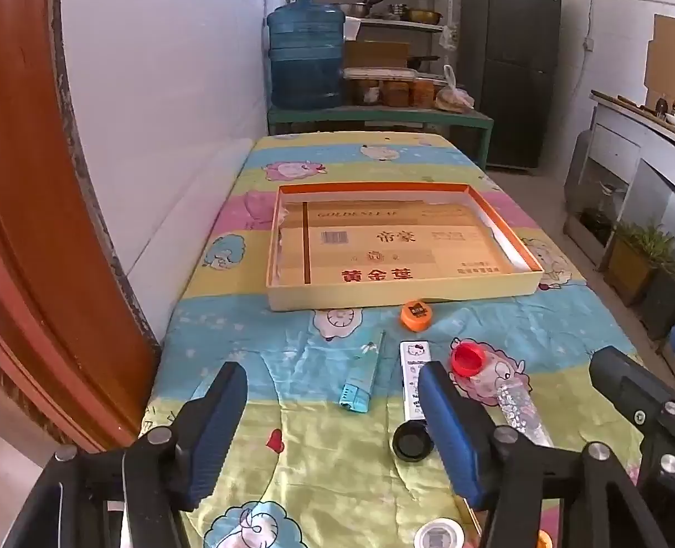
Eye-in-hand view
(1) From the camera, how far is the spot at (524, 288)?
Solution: Roughly 13.4 inches.
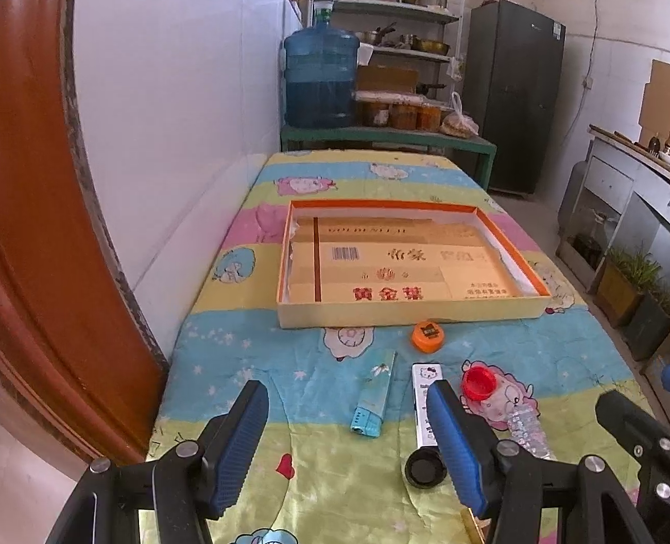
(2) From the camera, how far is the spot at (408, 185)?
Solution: Roughly 24.5 inches.
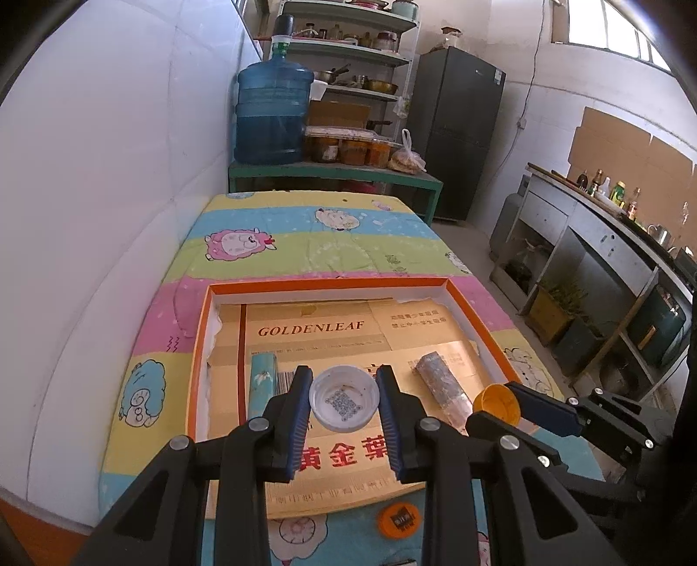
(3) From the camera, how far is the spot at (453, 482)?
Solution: Roughly 2.1 inches.
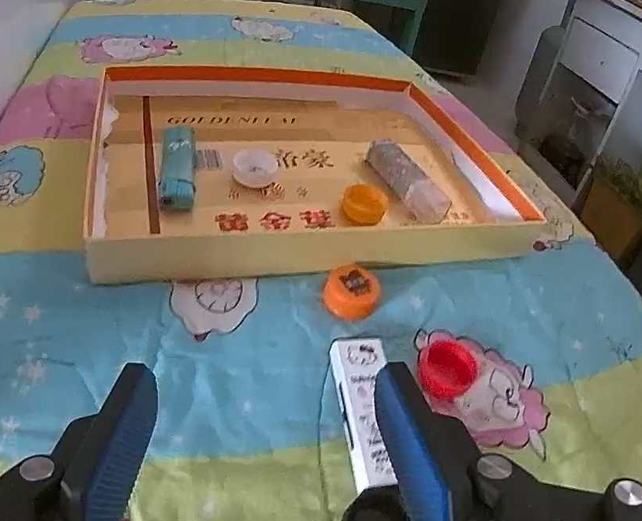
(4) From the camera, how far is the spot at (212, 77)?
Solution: Roughly 15.7 inches.
